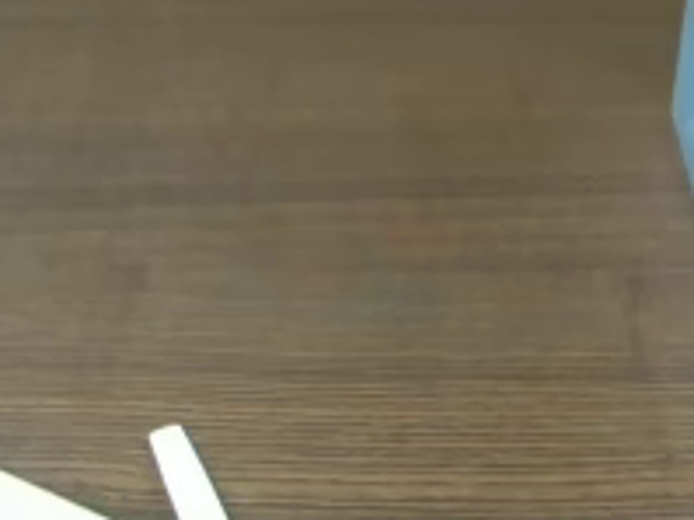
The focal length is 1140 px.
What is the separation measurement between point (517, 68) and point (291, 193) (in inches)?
5.26

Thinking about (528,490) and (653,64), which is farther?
(653,64)

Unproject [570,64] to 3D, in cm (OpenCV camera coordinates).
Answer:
(9.9, -8.7, 49.4)

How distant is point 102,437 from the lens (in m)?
0.330

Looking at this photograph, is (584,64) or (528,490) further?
(584,64)

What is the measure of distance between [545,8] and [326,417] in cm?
28.1

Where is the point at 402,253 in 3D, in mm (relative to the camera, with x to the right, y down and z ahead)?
(20, -3, 394)

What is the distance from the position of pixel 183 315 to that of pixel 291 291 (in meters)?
0.036

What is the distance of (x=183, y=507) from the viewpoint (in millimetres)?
308

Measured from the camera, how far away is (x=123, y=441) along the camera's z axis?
0.329 metres

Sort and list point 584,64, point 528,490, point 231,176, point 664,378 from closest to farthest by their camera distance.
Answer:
point 528,490 → point 664,378 → point 231,176 → point 584,64

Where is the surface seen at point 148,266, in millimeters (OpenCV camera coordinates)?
(-67, 2, 388)

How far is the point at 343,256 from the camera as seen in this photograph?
0.392 meters

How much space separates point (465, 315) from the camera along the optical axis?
36.8 centimetres

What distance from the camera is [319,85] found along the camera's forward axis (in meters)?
0.481

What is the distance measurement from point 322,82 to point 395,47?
0.144ft

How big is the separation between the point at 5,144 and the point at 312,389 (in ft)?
0.589

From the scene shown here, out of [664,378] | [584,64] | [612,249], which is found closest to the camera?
[664,378]

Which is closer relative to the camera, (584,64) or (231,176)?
(231,176)

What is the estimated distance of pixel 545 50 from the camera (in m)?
0.506

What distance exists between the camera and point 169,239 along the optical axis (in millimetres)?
400

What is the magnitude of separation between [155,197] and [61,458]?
12.2cm

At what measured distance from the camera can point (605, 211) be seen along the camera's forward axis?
0.411 m
